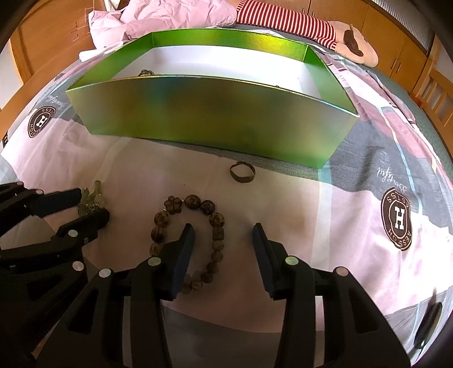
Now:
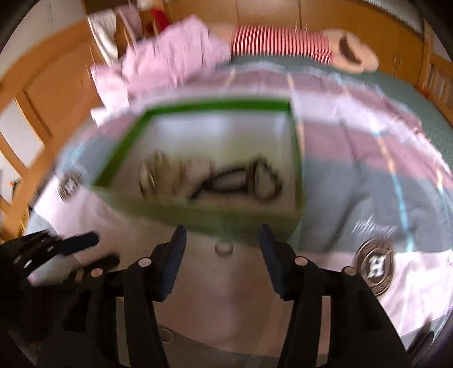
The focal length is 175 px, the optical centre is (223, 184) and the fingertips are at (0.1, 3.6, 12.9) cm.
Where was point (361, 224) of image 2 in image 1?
[382, 171]
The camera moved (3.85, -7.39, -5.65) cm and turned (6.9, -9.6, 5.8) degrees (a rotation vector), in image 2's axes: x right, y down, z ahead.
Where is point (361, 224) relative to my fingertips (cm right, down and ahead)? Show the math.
In image 1: (382, 171)
Lens distortion: too large to triangulate
Estimated depth ≈ 17.5 cm
Right of the camera ≈ 18.3 cm
Down from the camera ≈ 5.4 cm
From the fingertips = (right, down, depth) - fingertips = (18.3, 5.4, 17.5) - (0.1, 3.6, 12.9) = (18.2, 1.8, 4.6) cm
Would closing now pinch that exact spot? no
